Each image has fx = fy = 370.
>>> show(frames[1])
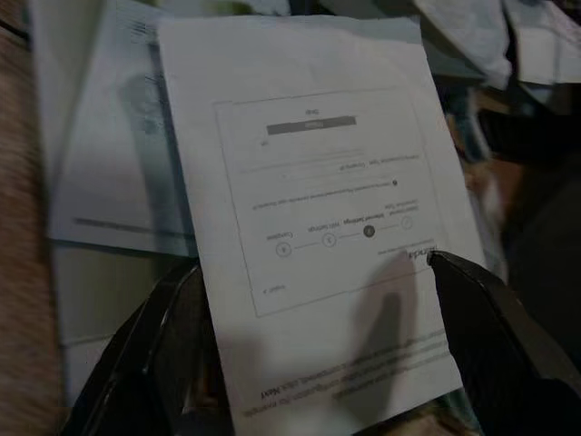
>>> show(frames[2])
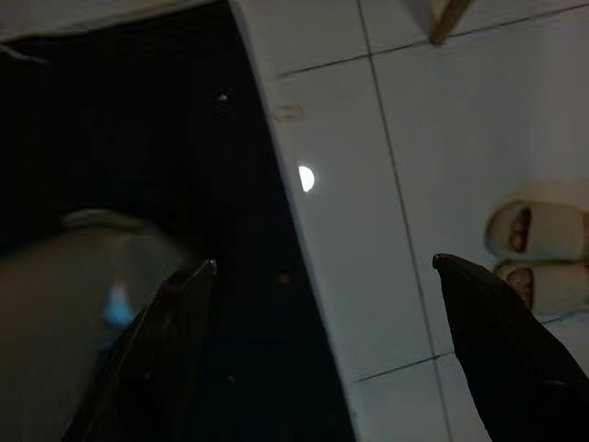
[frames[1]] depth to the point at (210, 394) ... 0.096 m
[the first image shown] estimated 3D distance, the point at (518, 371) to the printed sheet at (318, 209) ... 0.064 m
